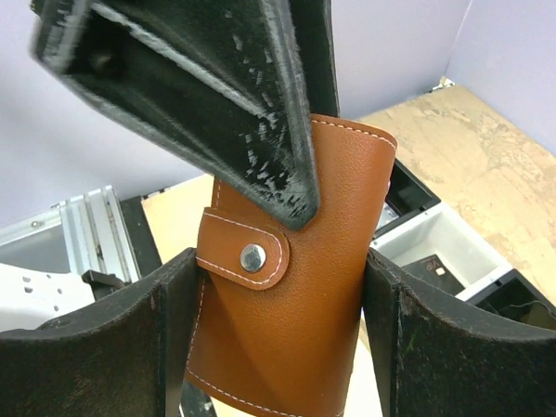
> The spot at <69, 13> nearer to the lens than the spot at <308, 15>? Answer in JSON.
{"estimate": true}
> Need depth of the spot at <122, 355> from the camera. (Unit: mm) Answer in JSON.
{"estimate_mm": 75}
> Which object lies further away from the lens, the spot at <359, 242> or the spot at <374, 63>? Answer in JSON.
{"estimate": "spot at <374, 63>"}
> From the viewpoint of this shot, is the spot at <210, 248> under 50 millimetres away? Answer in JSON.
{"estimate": false}
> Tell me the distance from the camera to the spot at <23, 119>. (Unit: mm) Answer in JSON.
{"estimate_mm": 487}
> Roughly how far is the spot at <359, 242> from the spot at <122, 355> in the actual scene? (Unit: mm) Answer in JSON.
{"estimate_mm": 77}
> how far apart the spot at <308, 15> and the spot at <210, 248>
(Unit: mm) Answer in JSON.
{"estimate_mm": 95}
